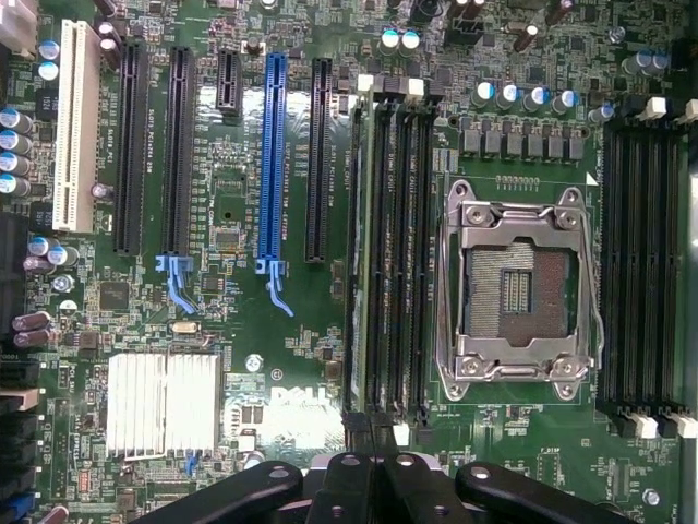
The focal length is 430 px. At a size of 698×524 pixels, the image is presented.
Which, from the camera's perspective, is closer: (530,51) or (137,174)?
(137,174)

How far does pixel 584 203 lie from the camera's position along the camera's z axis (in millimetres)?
212

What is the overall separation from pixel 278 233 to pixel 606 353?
169 mm

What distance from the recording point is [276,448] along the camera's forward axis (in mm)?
196

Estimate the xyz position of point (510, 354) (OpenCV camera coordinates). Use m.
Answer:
(0.077, 0.041, 0.202)

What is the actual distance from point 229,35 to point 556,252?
0.609ft

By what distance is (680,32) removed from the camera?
220 mm

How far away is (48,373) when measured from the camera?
187 millimetres

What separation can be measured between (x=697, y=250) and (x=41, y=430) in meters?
0.324

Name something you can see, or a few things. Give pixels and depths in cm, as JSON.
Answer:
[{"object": "narrow green strip", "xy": [365, 263], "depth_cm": 17.7}]

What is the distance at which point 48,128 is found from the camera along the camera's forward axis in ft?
0.614

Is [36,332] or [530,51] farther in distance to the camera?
[530,51]

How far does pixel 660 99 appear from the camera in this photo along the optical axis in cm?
19.7

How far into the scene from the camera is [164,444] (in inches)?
7.27

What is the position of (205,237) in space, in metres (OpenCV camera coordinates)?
(-0.065, -0.013, 0.194)

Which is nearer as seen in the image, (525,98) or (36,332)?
(36,332)

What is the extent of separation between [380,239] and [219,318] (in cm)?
8.2

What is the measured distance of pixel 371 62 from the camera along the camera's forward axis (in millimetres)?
203
